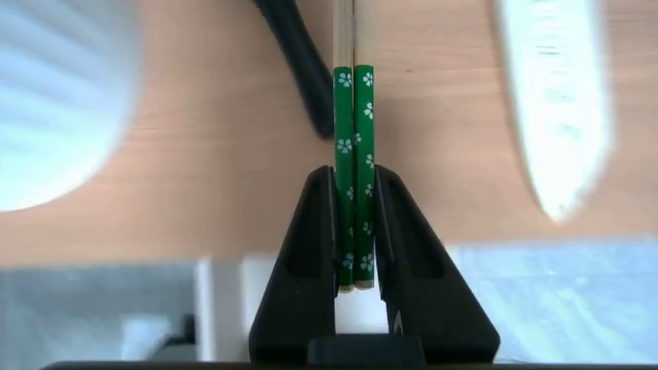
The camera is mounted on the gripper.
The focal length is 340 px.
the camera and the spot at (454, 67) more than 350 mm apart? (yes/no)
No.
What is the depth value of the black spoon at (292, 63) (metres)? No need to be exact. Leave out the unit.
0.19
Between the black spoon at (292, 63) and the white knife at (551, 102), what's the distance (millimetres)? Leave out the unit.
148
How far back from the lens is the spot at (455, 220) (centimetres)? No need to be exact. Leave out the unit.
19
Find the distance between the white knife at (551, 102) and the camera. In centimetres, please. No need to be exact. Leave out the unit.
19
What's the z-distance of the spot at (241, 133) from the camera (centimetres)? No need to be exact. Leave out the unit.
20
